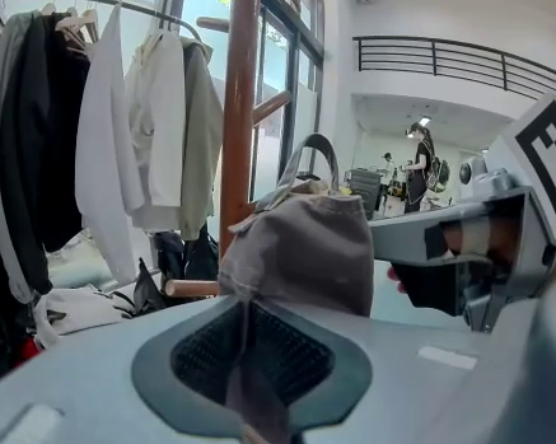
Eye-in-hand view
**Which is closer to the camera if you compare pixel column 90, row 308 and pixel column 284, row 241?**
Pixel column 284, row 241

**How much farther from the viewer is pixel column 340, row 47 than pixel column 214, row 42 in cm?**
About 135.2 centimeters

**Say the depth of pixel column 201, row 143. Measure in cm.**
About 49.7 centimeters

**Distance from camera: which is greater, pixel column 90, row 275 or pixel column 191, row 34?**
Pixel column 90, row 275

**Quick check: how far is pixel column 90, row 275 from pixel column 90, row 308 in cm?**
About 57.5 centimeters

